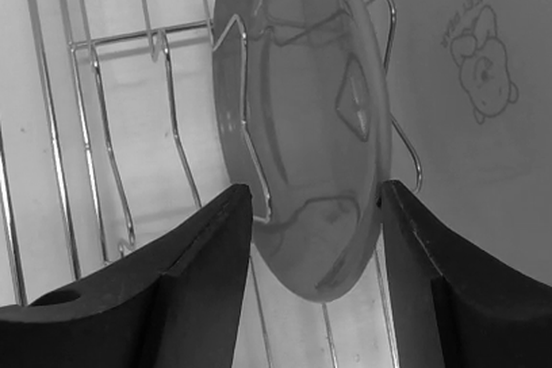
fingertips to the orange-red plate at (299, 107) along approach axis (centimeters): 6.6
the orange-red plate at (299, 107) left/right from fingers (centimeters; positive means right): -0.9
